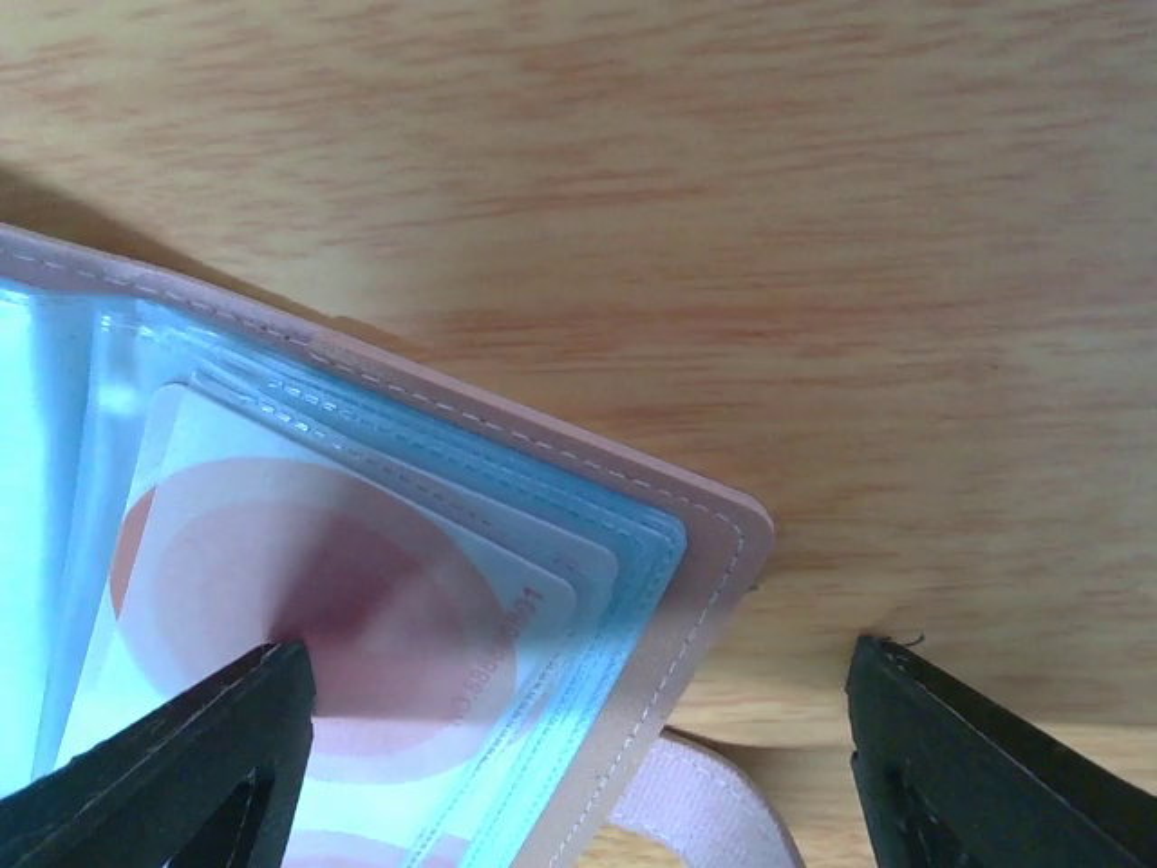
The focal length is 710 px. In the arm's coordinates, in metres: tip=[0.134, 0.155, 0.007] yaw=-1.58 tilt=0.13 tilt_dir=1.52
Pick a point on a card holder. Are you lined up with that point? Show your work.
Card holder: pixel (210, 451)
Spot straight below the gripper: (578, 680)
Error right in the image ≈ -0.044 m
Error up in the image ≈ 0.032 m
Image right, in the arm's axes = (cos(yaw), sin(yaw)) = (cos(-1.58), sin(-1.58)) = (-0.009, -1.000)
Image up, in the arm's axes = (-sin(yaw), cos(yaw)) = (1.000, -0.009)
Move = error right · image right + error up · image up = -0.044 · (-0.009, -1.000) + 0.032 · (1.000, -0.009) = (0.032, 0.044) m
New position = tip + move = (0.134, 0.155) + (0.032, 0.044) = (0.166, 0.199) m
Distance to move = √(0.032² + 0.044²) = 0.054 m
Lined up (within 0.02 m)? 0.054 ≥ 0.02, so no
